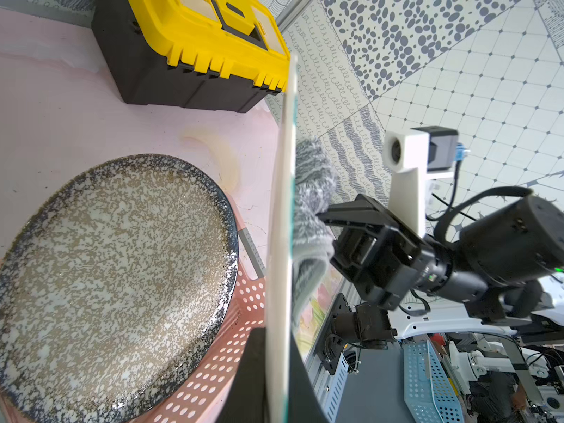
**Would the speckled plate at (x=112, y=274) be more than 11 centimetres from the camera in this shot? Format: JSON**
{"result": true}

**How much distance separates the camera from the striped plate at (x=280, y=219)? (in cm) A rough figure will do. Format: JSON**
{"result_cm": 9}

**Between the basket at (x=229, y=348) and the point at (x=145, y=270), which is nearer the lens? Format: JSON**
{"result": "point at (x=145, y=270)"}

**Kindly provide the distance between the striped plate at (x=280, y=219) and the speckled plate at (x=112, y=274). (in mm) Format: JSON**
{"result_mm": 233}

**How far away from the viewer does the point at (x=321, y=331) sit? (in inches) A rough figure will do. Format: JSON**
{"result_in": 22}

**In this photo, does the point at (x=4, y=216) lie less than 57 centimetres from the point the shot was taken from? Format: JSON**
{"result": true}

